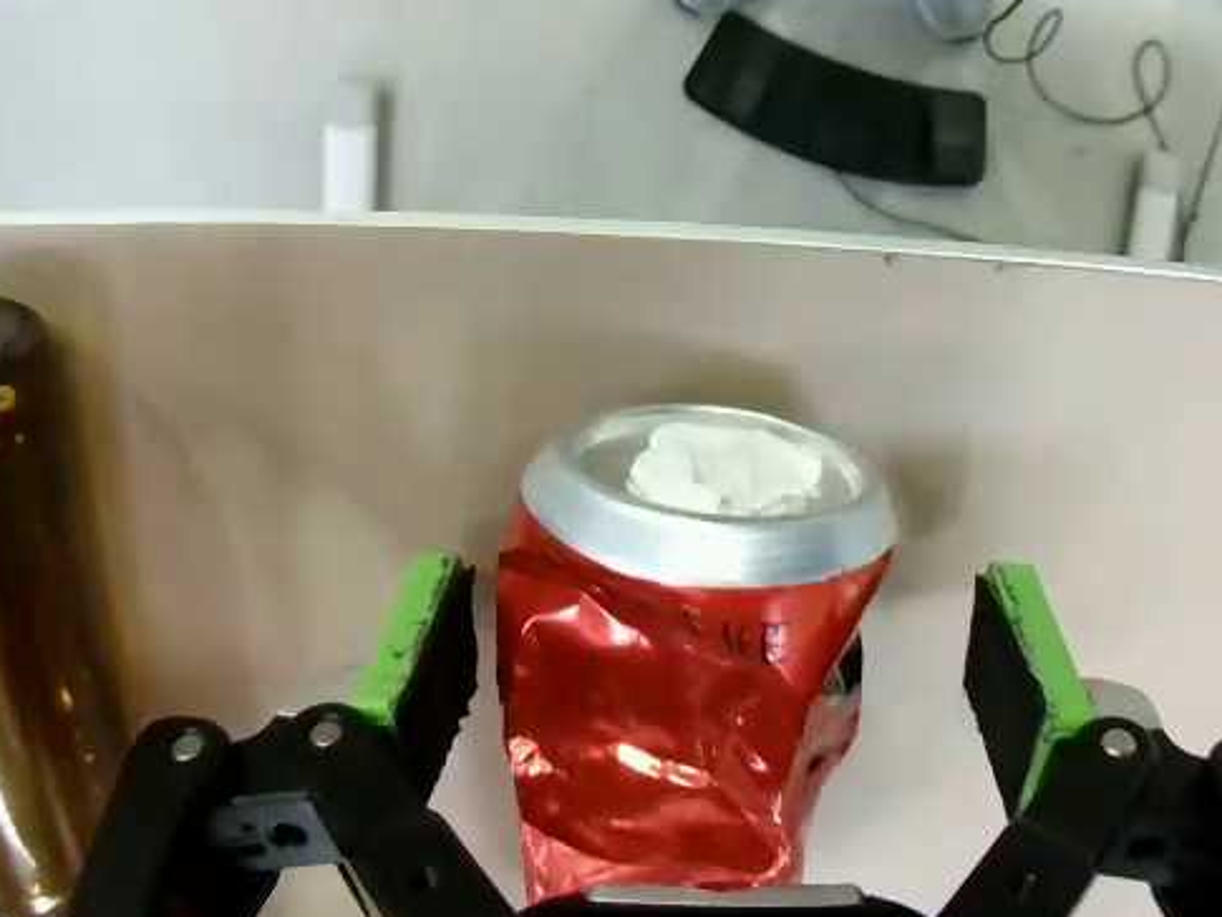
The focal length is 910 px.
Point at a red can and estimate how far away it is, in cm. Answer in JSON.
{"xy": [679, 651], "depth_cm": 11.3}
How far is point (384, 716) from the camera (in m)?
0.102
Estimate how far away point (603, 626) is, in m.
0.116
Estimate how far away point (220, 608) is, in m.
0.153
